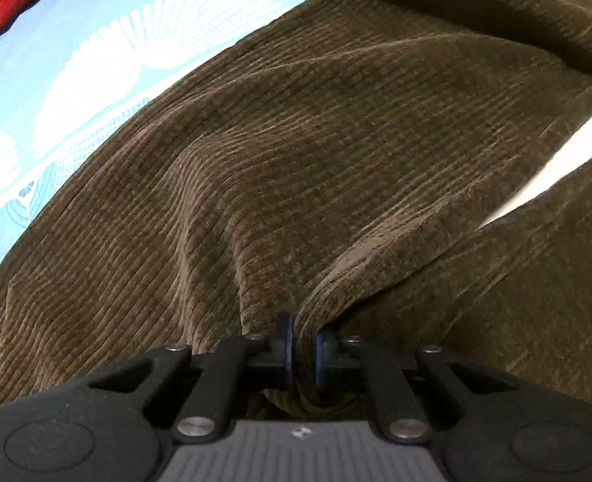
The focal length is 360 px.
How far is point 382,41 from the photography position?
0.632 ft

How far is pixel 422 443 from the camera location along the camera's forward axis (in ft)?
0.18

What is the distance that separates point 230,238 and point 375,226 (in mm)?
66

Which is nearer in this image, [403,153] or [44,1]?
[403,153]

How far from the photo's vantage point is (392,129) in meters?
0.17

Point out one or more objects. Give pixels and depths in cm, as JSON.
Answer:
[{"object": "pants", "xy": [338, 145], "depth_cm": 17.2}, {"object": "bed sheet", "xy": [86, 33], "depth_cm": 31.1}]

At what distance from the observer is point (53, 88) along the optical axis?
28.5cm

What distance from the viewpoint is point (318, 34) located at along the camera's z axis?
7.67 inches

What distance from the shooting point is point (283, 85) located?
0.592ft

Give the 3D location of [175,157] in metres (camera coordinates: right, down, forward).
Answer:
(-0.064, -0.044, 0.181)

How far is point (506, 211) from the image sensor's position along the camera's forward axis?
0.17 m

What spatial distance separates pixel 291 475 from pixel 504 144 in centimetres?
19.0

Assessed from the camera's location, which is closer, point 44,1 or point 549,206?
point 549,206

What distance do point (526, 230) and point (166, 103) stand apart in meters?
0.21

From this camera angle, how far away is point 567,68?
7.28 inches

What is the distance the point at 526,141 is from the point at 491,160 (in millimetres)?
33

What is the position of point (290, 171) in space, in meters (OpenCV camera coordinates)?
(-0.002, -0.033, 0.167)

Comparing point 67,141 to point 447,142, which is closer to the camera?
point 447,142
